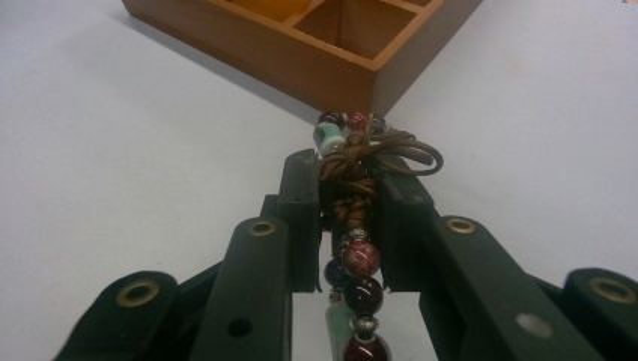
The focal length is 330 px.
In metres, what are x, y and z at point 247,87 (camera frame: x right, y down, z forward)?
(-0.052, -0.068, 0.240)

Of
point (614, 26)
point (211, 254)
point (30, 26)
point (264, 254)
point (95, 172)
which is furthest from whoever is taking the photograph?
point (30, 26)

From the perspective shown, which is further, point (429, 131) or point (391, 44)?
point (429, 131)

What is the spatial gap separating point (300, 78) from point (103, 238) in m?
0.148

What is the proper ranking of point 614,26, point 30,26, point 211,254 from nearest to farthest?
point 211,254 → point 614,26 → point 30,26

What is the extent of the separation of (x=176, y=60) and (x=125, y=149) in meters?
0.091

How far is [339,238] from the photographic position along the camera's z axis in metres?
0.093

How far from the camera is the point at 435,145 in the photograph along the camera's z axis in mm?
206

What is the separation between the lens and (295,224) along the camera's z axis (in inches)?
3.13

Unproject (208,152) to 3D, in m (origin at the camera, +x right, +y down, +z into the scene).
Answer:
(-0.070, -0.018, 0.209)

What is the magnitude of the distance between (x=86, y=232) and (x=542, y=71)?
1.049 ft

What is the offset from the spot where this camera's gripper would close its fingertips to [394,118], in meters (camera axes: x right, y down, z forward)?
(0.043, -0.048, 0.107)

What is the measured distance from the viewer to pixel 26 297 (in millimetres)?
161

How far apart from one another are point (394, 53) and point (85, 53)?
10.09 inches

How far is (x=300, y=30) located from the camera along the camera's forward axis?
200 millimetres

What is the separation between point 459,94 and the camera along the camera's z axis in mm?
230

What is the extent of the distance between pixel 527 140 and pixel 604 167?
4.3cm

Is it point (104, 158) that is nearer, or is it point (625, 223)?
point (625, 223)

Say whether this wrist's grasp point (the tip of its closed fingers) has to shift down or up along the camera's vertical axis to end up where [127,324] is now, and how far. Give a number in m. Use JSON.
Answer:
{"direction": "down", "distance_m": 0.017}

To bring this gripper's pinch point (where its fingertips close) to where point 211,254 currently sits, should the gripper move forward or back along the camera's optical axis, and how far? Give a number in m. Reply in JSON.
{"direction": "forward", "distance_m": 0.059}

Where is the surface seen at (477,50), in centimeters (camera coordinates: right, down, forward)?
(12.5, -10.2, 25.6)

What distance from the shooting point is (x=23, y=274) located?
16.7 cm

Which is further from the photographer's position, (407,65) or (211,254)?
(407,65)

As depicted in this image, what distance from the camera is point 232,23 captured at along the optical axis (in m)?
0.213

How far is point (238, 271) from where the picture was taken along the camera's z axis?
0.061 m

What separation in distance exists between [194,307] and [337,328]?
0.041 m

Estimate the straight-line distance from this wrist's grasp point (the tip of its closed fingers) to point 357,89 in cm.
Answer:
9.5
